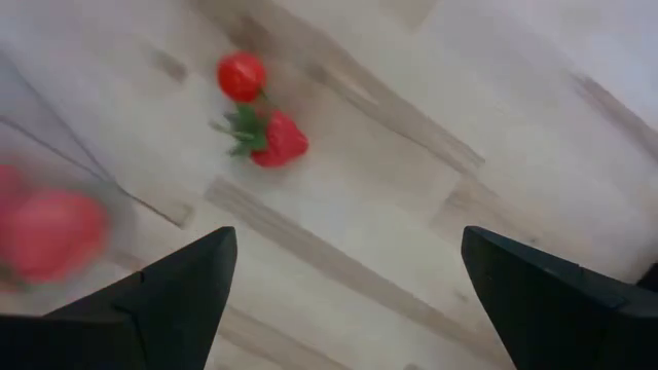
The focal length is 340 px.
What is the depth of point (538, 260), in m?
0.08
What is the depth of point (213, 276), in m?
0.09
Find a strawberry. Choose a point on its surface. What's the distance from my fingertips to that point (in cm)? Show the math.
Where the fingertips would meet: pixel (360, 241), depth ≈ 10.9 cm
Strawberry: pixel (278, 141), depth ≈ 17.4 cm
Ahead = object depth - fingertip depth = 17.4 - 10.9 = 6.5 cm
Right of the fingertips ≈ -3.6 cm
Down from the fingertips ≈ -4.1 cm
Total distance = √(ahead² + right² + down²) = √(6.5² + (-3.6)² + (-4.1)²) = 8.5 cm
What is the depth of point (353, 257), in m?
0.22
